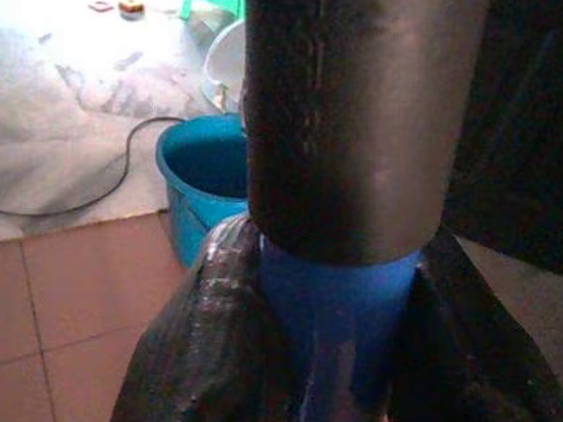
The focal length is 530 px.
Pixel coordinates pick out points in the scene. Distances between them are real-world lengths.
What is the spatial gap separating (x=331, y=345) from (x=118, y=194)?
109.1 cm

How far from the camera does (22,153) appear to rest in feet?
3.739

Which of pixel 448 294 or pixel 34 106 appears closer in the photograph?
pixel 448 294

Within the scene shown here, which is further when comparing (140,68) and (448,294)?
(140,68)

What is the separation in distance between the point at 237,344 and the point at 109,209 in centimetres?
106.3

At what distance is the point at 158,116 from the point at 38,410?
75.4 centimetres

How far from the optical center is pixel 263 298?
7.1cm

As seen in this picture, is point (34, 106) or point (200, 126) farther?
point (34, 106)

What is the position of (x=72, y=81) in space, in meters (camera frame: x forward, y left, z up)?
(1.361, 0.548, 0.340)

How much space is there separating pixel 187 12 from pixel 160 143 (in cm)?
98.4

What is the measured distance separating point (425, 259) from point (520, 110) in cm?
101.3

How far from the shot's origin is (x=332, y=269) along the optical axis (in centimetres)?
6.4

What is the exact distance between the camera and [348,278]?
65 millimetres

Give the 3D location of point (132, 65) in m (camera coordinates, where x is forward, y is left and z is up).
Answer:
(1.463, 0.420, 0.409)

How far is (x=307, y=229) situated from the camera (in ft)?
0.204

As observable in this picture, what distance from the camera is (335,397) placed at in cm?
7.9

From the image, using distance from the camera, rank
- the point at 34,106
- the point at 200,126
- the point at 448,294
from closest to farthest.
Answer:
the point at 448,294 < the point at 200,126 < the point at 34,106

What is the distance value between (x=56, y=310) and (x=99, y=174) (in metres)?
0.347

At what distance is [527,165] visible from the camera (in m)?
1.036

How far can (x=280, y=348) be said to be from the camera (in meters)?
0.073

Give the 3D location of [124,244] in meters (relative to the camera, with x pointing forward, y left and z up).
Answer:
(1.010, 0.302, -0.064)

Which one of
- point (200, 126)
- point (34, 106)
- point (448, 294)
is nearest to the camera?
point (448, 294)

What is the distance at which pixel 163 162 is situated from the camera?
86.0 centimetres
